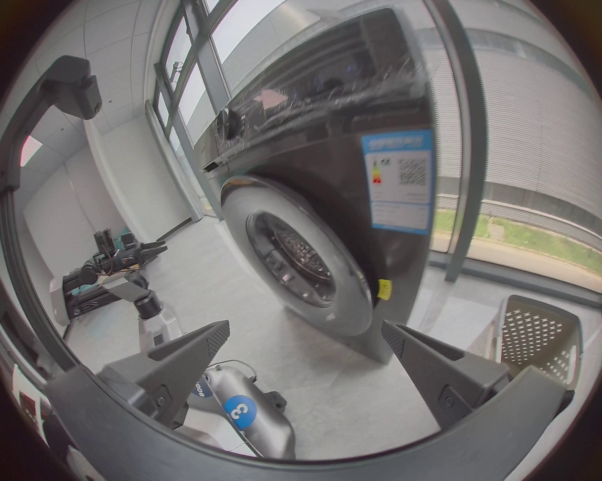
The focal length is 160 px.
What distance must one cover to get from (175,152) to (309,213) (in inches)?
153.28

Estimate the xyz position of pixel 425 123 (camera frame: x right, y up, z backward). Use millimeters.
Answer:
(103, 97, -96)

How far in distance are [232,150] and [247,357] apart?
82.9 centimetres

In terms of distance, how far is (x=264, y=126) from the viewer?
192mm

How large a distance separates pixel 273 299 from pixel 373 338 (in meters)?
0.643

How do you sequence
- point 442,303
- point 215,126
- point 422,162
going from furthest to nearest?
point 442,303
point 215,126
point 422,162

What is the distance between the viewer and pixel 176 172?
8.590 ft

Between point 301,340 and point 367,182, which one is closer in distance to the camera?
point 367,182

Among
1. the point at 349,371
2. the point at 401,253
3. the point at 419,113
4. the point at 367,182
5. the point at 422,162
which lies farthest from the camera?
the point at 349,371

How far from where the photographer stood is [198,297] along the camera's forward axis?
1.114 m

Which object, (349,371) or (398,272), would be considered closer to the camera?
(398,272)

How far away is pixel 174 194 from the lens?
2.898 m

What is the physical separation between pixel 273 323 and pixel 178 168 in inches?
139.61

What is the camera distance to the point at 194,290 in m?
1.207

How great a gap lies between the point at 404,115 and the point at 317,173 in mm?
119

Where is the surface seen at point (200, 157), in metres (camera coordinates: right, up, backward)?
(-0.293, 0.242, -0.395)

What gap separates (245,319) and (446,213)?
1174 mm

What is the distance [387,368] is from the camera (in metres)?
0.461

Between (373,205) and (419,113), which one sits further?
(373,205)

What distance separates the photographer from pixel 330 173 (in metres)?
0.186

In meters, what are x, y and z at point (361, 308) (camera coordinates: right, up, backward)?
(0.098, -0.111, -0.243)

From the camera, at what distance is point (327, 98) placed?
124 mm

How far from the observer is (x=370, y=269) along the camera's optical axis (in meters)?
0.232
